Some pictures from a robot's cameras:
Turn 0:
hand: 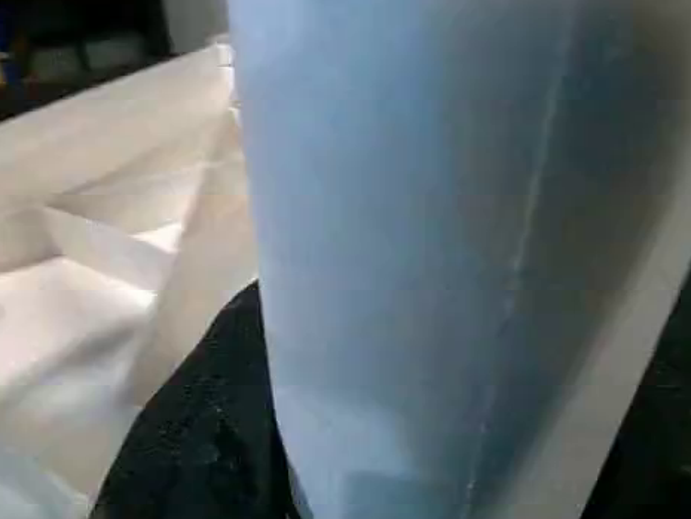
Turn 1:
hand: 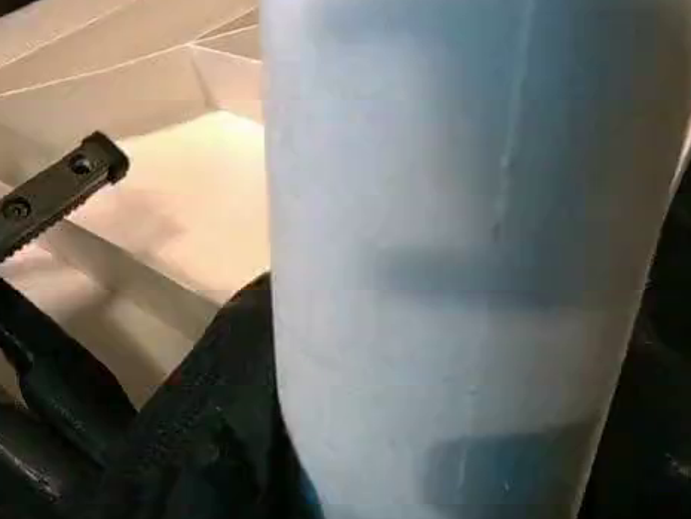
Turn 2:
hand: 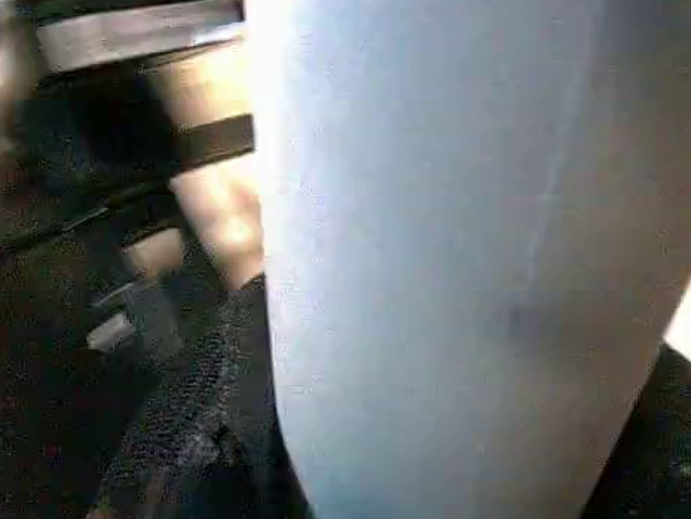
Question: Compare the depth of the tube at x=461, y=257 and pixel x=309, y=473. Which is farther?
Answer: Pixel x=309, y=473 is the farther one.

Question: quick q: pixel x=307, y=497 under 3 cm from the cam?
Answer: no

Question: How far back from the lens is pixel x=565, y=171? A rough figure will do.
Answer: 4 cm.

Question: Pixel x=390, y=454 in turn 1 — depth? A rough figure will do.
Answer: About 6 cm.

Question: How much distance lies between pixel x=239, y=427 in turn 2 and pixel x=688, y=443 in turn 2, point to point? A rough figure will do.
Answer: Around 5 cm.

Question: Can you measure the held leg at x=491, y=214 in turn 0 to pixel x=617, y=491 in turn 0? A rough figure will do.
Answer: They're about 5 cm apart.

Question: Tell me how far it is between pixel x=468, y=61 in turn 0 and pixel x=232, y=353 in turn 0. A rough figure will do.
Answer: Estimated: 5 cm.

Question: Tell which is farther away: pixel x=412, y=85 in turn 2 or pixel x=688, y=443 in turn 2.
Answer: Pixel x=688, y=443 in turn 2, by depth.

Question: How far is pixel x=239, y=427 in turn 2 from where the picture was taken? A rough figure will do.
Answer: Depth: 7 cm.

